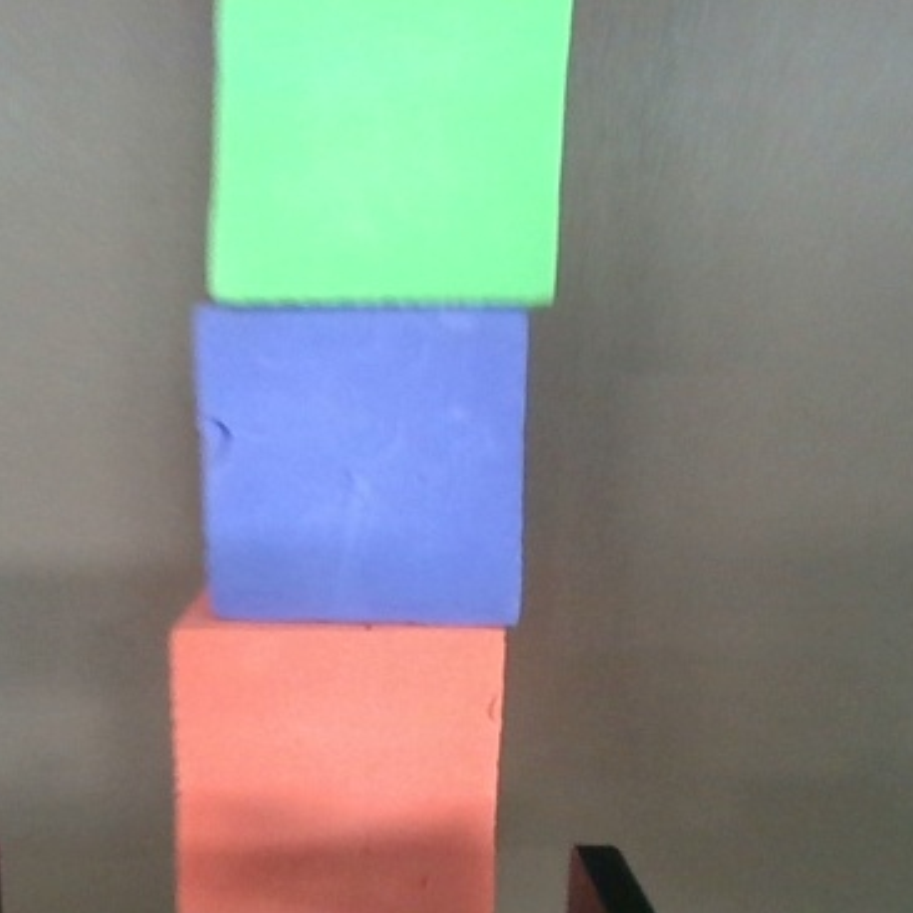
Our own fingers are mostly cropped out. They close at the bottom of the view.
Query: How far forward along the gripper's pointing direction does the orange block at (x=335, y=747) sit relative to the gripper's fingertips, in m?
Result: Approx. 0.015 meters
